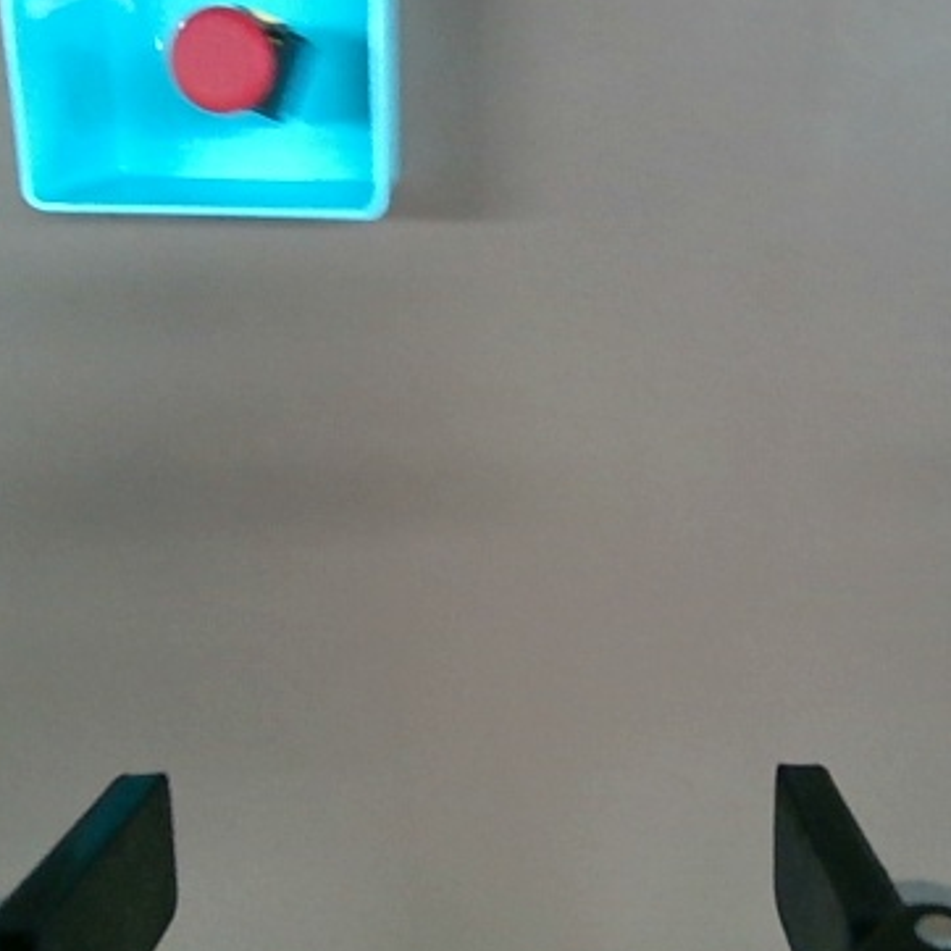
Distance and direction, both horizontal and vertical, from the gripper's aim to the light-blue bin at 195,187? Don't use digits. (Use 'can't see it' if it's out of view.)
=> Fourteen centimetres to the left and thirteen centimetres up
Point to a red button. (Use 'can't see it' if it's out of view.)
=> 224,59
